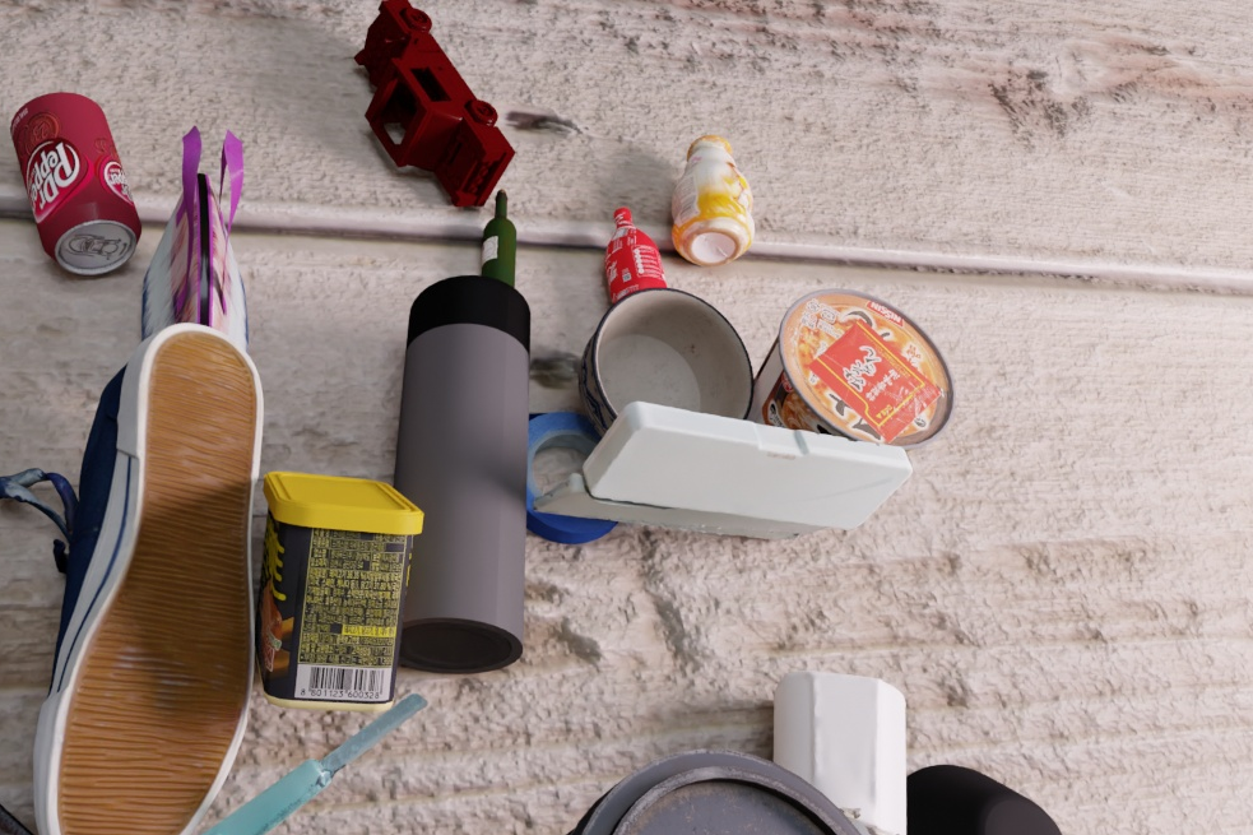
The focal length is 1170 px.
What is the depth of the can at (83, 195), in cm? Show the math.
Opposite edges: (45, 94), (105, 274)
Real span parallel to the image plane ≈ 12.5 cm
Span in pixels = √((105 − 45)² + (274 − 94)²) = 190 px
Distance = focal length × real span ÷ span in pixels = 1170 × 12.5 ÷ 190 = 77.0 cm
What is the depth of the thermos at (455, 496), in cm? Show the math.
Opposite edges: (463, 276), (455, 672)
Real span parallel to the image plane ≈ 24.6 cm
Span in pixels = √((463 − 455)² + (672 − 276)²) = 396 px
Distance = focal length × real span ÷ span in pixels = 1170 × 24.6 ÷ 396 = 72.7 cm
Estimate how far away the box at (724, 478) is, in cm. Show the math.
Opposite edges: (537, 506), (912, 471)
Real span parallel to the image plane ≈ 23.0 cm
Span in pixels = √((912 − 537)² + (506 − 471)²) = 377 px
Distance = focal length × real span ÷ span in pixels = 1170 × 23.0 ÷ 377 = 71.4 cm
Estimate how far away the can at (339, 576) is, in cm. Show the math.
Opposite edges: (342, 477), (344, 711)
Real span parallel to the image plane ≈ 12.4 cm
Span in pixels = √((344 − 342)² + (711 − 477)²) = 234 px
Distance = focal length × real span ÷ span in pixels = 1170 × 12.4 ÷ 234 = 62.0 cm
